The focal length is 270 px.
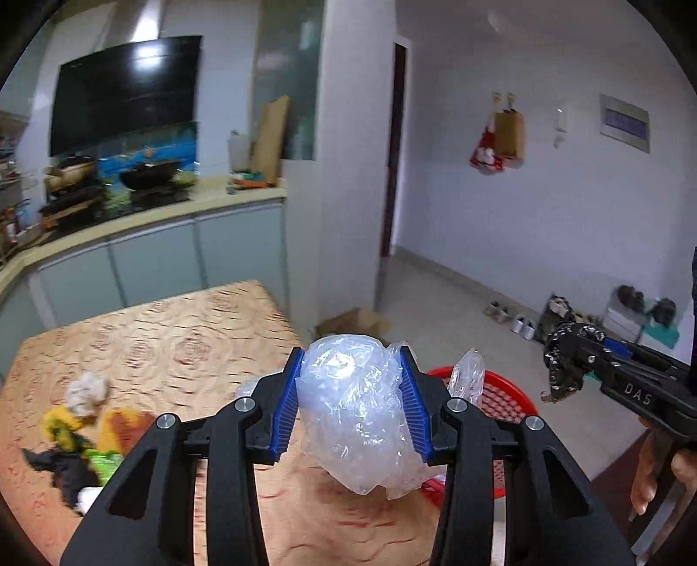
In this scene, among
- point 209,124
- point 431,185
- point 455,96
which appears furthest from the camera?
point 431,185

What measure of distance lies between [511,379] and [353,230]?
3.608 ft

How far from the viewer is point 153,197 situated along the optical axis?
942 millimetres

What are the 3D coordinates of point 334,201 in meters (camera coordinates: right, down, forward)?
(-0.047, -0.310, 0.915)

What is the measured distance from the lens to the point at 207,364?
0.327 meters

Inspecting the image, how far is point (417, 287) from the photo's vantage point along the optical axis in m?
2.019

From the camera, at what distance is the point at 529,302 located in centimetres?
163.3

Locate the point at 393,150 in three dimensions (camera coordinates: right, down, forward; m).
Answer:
(0.385, -1.192, 2.065)

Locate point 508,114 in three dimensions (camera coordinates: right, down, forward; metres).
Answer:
(1.054, -1.151, 1.249)

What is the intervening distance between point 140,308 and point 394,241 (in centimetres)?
234.4

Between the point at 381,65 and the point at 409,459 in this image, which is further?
the point at 381,65

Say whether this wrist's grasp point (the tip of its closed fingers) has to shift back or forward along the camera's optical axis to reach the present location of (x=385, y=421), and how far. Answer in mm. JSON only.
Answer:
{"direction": "back", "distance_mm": 33}

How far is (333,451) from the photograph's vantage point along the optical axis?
9.6 cm

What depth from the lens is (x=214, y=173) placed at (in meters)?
1.287

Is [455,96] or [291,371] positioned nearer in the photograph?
[291,371]

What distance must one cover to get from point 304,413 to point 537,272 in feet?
6.442

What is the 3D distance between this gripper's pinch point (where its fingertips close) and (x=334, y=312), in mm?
1039

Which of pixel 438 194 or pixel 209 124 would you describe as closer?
pixel 209 124

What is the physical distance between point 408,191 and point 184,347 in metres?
2.273

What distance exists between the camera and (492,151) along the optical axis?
145.3 centimetres

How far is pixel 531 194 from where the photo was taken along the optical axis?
1.416 metres

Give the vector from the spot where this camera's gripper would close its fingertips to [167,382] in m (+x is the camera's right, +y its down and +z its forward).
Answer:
(-0.242, 0.090, 0.154)

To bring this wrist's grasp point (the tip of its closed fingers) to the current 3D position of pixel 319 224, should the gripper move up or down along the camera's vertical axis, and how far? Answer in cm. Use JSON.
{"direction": "up", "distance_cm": 26.4}

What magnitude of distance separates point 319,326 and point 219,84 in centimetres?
142.6

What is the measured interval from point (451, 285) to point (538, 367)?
1.003 m

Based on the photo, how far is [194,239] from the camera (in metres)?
0.895

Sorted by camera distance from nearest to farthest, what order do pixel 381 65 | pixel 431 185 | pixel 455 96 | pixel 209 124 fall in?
1. pixel 381 65
2. pixel 209 124
3. pixel 455 96
4. pixel 431 185
